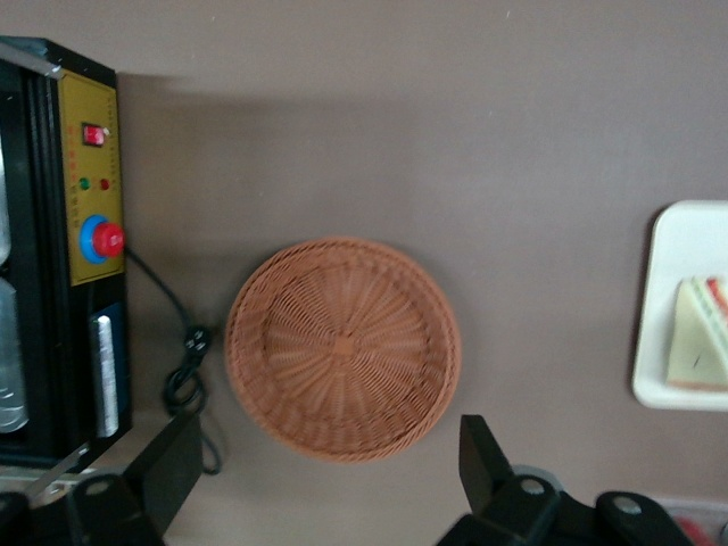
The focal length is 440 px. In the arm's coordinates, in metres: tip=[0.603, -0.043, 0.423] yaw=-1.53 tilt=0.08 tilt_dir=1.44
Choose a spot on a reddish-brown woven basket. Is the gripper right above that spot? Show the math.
Reddish-brown woven basket: pixel (342, 338)
Going straight down, the gripper lands at: (379, 272)
Offset right in the image ≈ -0.050 m
Offset up in the image ≈ -0.089 m
Image right, in the arm's axes = (cos(yaw), sin(yaw)) = (cos(-1.53), sin(-1.53)) = (0.041, -0.999)
Image up, in the arm's axes = (-sin(yaw), cos(yaw)) = (0.999, 0.041)
Move = offset right * image right + offset up * image up = -0.050 * (0.041, -0.999) + (-0.089) * (0.999, 0.041) = (-0.091, 0.046) m
New position = tip + move = (0.603, -0.043) + (-0.091, 0.046) = (0.512, 0.003) m
Length of the move = sqrt((-0.091)^2 + 0.046^2) = 0.102 m
Lined up (within 0.02 m)? 0.102 >= 0.02, so no
